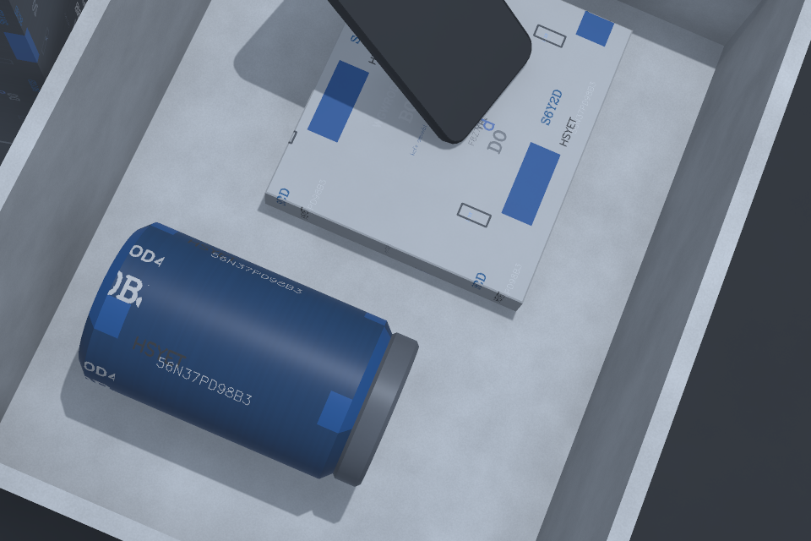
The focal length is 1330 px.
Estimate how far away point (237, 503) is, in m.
0.697
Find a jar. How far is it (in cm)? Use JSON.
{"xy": [245, 353], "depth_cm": 63.0}
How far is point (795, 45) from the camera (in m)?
0.604
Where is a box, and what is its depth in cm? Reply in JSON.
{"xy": [469, 186], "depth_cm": 72.6}
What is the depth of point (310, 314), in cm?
64.4
